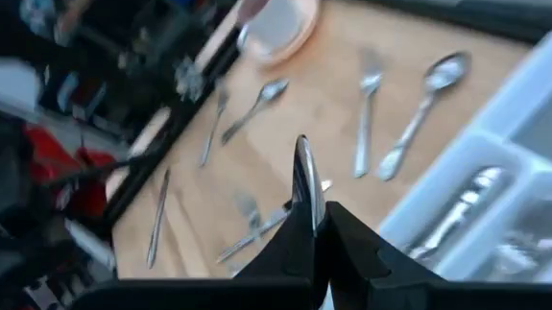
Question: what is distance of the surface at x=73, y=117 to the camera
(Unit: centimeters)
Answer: 243.4 centimeters from the camera.

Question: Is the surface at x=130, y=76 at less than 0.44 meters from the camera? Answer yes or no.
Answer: no

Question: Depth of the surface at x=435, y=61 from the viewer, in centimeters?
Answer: 37.9 centimeters from the camera.

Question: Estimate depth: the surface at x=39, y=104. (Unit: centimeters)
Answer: Estimated at 230.0 centimeters.

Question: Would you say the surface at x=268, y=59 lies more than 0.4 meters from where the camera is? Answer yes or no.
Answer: yes

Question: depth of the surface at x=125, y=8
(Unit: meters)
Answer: It's about 2.501 meters away.

